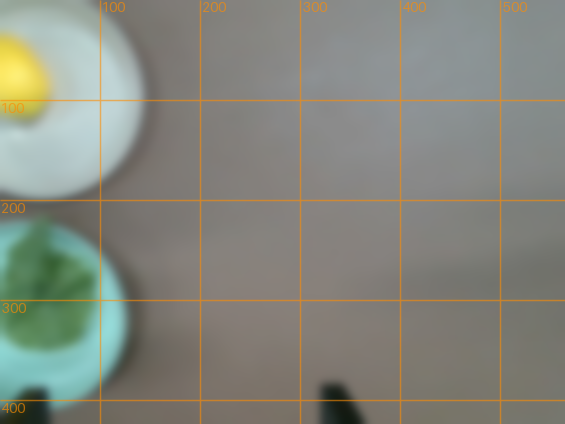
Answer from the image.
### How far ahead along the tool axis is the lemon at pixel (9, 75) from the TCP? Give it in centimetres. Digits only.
26.2

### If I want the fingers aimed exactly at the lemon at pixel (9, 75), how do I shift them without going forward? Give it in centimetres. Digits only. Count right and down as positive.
(-17.0, -16.2)

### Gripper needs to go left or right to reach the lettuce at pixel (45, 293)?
left

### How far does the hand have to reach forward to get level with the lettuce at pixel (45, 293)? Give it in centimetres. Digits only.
29.9

